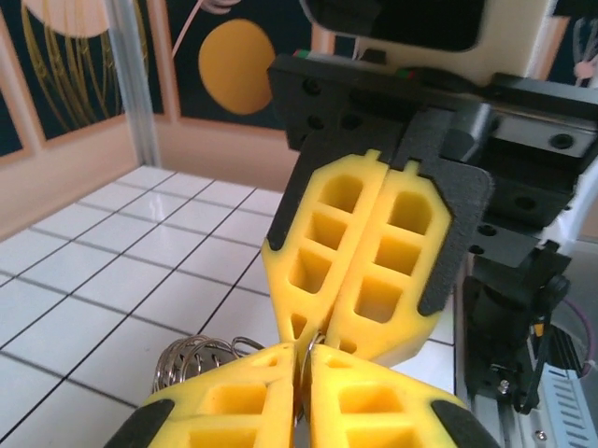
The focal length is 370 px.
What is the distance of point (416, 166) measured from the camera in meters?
0.101

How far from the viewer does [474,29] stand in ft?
0.283

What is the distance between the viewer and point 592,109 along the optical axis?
0.099 metres

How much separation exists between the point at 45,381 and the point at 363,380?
1.466ft

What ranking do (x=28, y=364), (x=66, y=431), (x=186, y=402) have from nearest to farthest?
(x=186, y=402) → (x=66, y=431) → (x=28, y=364)

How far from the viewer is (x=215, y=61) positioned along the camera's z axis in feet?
2.473

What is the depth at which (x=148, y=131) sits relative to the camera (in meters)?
0.877

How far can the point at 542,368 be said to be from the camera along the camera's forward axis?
1.349 feet

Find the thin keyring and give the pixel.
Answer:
(309, 345)

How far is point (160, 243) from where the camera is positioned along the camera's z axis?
0.611m

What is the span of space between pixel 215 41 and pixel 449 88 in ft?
2.408

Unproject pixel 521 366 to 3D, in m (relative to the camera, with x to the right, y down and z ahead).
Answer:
(0.252, 0.158, 0.411)

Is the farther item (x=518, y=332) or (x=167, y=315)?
(x=167, y=315)

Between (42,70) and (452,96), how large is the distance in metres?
0.771

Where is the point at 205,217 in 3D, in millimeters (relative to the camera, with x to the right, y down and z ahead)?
(-170, -15, 682)

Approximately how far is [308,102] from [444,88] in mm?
43

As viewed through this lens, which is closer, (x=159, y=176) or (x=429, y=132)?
(x=429, y=132)

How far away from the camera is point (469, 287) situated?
0.517 m
